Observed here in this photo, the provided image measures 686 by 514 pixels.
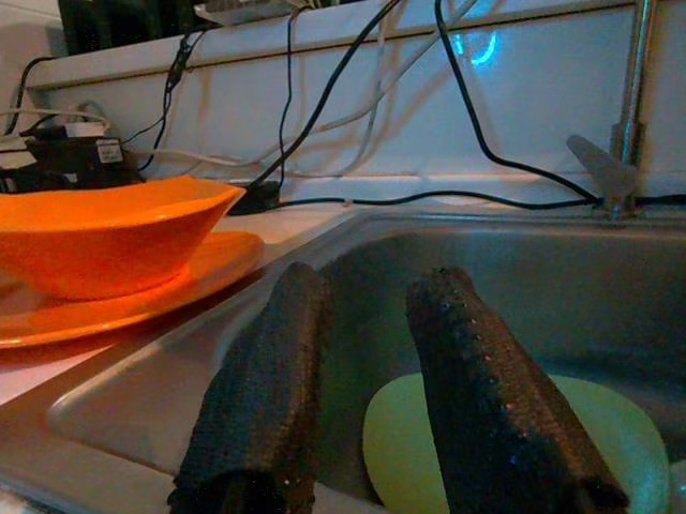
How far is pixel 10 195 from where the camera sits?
1.094ft

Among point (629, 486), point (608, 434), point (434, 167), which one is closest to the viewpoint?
point (629, 486)

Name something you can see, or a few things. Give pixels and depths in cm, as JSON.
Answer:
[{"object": "small white label", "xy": [110, 150], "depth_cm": 65.6}]

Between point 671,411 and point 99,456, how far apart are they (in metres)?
0.439

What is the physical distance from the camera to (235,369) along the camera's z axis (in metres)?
0.067

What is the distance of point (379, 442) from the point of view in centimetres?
36.5

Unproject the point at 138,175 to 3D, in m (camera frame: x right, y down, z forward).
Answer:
(-0.336, -0.124, 0.703)

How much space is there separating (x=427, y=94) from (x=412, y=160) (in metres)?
0.079

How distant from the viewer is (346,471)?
34.9 cm

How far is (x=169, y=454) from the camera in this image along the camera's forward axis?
0.144 metres

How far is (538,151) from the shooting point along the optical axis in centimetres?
47.3

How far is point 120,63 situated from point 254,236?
47.8 cm

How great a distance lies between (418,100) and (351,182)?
13.3cm

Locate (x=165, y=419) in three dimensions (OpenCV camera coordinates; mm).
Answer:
(-68, 65, 163)

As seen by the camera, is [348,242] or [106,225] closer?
[106,225]

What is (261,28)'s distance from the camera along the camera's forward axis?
53.6 cm

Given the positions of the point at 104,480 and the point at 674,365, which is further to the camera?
the point at 674,365

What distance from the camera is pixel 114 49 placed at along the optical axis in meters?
0.644
